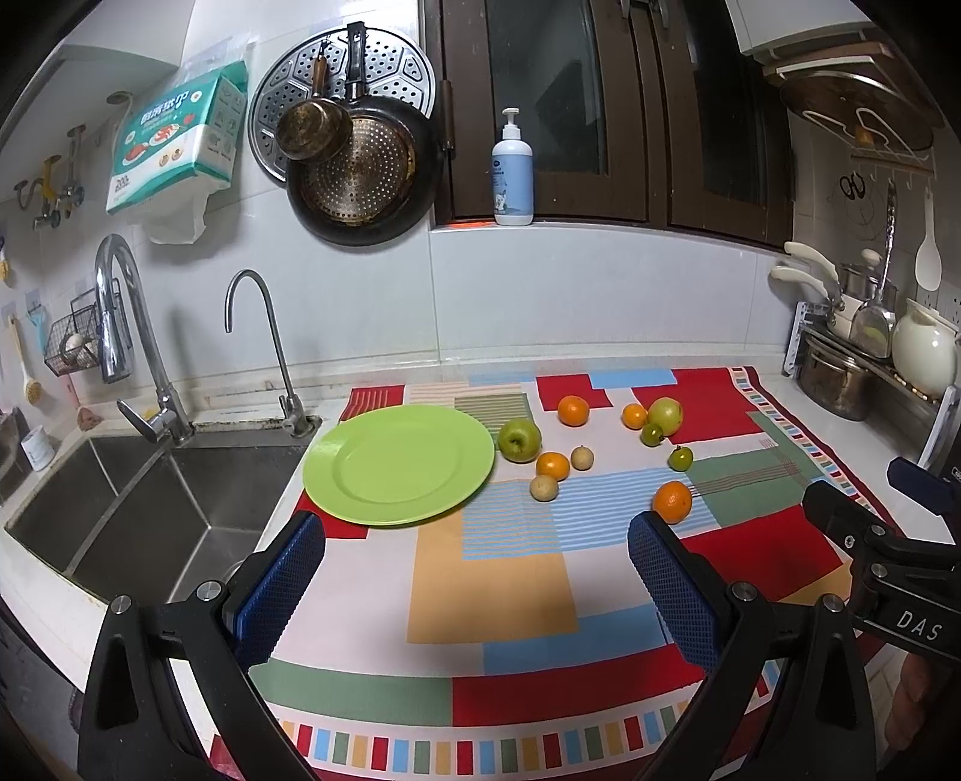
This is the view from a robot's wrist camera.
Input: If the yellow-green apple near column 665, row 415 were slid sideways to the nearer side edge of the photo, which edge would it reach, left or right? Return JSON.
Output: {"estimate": "right"}
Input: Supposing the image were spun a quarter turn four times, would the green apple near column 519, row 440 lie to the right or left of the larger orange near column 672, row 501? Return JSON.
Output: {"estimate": "left"}
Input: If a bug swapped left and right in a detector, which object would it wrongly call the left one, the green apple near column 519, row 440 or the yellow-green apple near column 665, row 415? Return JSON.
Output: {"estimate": "the yellow-green apple"}
